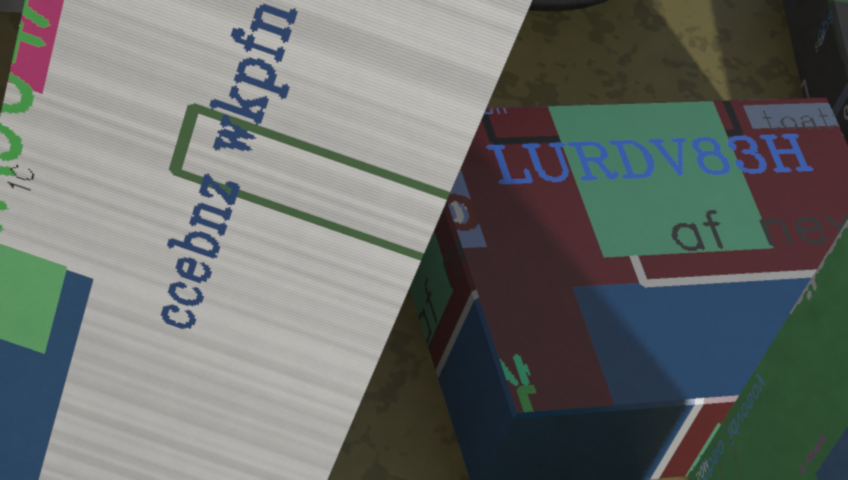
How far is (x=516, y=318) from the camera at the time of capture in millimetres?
502

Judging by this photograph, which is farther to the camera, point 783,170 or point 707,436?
point 783,170

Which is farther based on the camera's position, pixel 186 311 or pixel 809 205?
pixel 809 205

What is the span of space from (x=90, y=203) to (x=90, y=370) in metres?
0.03

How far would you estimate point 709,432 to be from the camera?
0.51m

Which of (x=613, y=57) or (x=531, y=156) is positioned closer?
(x=531, y=156)

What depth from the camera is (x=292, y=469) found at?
362 millimetres

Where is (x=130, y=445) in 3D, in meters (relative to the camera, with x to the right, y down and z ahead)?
(-0.041, 0.029, 0.366)

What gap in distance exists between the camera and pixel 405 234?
32.2 centimetres

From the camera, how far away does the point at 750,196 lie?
539mm

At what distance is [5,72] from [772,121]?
0.533 feet

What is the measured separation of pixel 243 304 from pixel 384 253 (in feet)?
0.08

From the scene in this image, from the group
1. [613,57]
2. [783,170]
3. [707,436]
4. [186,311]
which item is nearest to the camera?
[186,311]

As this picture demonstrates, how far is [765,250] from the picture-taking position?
1.742ft

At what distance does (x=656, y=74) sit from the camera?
59.6cm

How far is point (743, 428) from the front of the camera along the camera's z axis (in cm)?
38.7

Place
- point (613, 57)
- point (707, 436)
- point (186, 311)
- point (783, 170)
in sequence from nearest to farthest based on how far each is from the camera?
point (186, 311)
point (707, 436)
point (783, 170)
point (613, 57)

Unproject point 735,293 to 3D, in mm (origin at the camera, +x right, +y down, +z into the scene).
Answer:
(62, 11, 521)

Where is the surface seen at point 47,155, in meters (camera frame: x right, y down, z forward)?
(-0.047, -0.011, 0.325)

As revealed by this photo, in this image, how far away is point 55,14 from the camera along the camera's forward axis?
30.6 centimetres

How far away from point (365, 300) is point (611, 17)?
28.2 centimetres

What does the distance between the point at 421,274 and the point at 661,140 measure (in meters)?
0.06

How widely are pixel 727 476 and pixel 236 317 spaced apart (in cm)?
9.0
